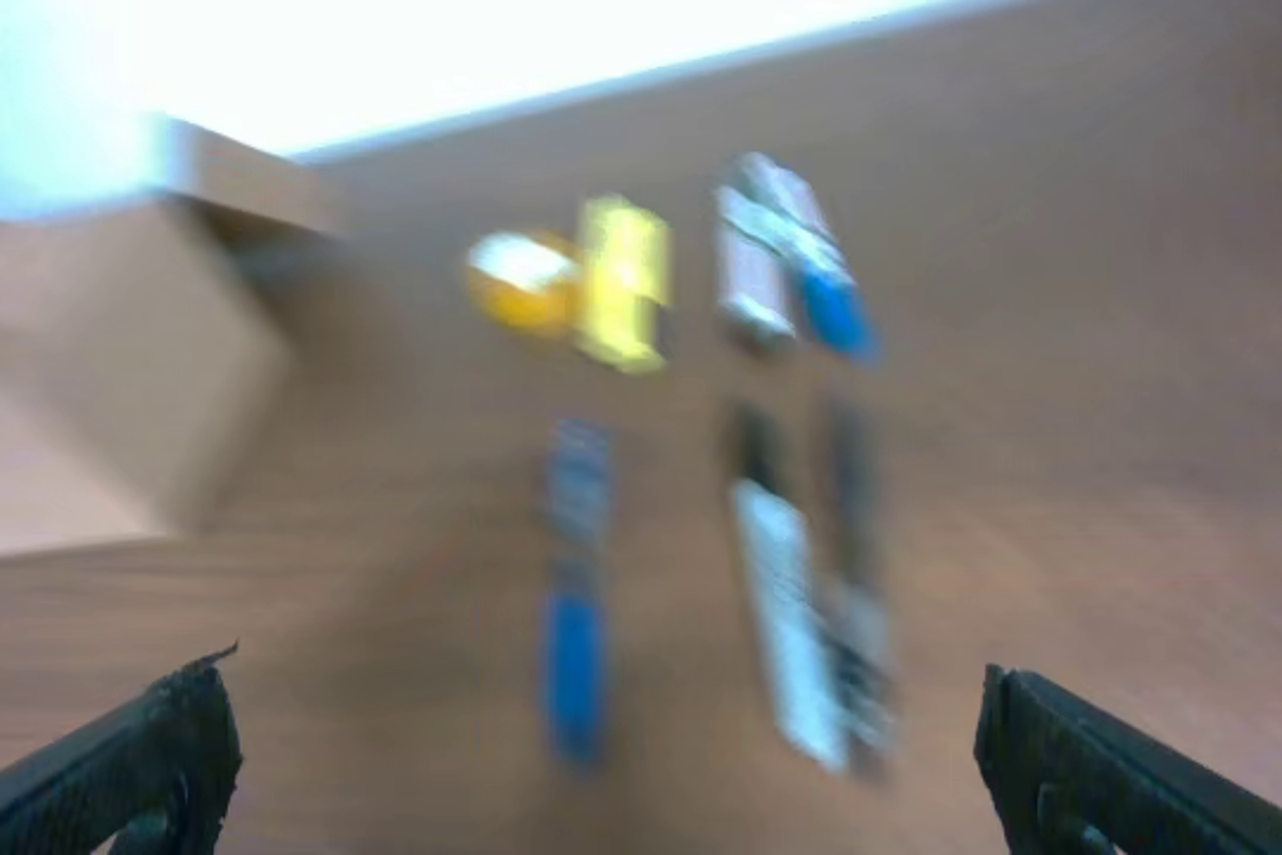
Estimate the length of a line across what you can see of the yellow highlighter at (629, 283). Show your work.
Real size ≈ 4.4 cm
Edges: (582, 282), (667, 285)
Apparent size = √((667 − 582)² + (285 − 282)²) = 85 px
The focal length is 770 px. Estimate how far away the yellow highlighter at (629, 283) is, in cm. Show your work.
Distance from the camera = focal length × real size ÷ apparent size = 770 × 4.4 ÷ 85 = 39.9 cm
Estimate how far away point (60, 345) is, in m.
0.293
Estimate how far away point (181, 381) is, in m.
0.352
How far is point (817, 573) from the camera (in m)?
0.259
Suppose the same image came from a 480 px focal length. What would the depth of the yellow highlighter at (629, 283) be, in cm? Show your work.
Distance from the camera = focal length × real size ÷ apparent size = 480 × 4.4 ÷ 85 = 24.8 cm
